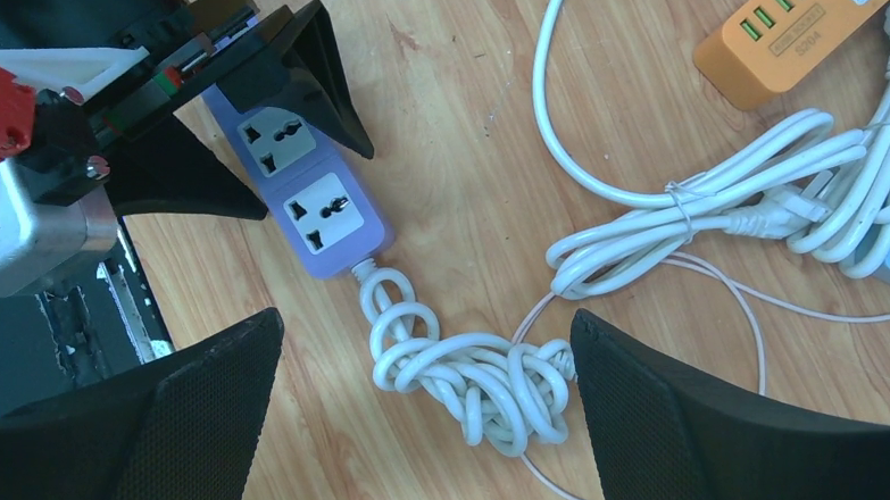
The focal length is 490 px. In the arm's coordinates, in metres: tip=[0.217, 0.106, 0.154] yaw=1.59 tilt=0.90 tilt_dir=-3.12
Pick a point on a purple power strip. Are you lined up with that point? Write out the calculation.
Purple power strip: at (323, 207)
Going straight down, the gripper lands at: (438, 295)
Offset right in the picture: about -0.061 m
Offset up in the picture: about 0.049 m
Picture right, in the arm's axes = (cos(yaw), sin(yaw)) = (cos(1.59), sin(1.59)) = (-0.019, 1.000)
Picture up, in the arm's axes = (-sin(yaw), cos(yaw)) = (-1.000, -0.019)
Move = offset right * picture right + offset up * picture up = -0.061 * (-0.019, 1.000) + 0.049 * (-1.000, -0.019) = (-0.048, -0.062) m
Goal = tip + move = (0.217, 0.106) + (-0.048, -0.062) = (0.169, 0.044) m
Distance to move = sqrt((-0.048)^2 + (-0.062)^2) = 0.078 m
Lined up (within 0.02 m)? 0.078 >= 0.02, so no
